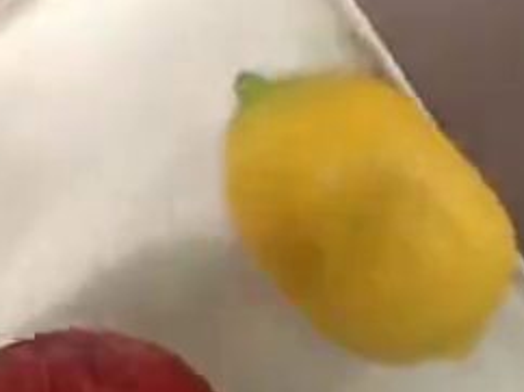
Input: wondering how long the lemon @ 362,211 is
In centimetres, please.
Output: 9.4
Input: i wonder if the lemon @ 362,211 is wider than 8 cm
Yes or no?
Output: No
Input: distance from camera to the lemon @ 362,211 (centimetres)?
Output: 20.2
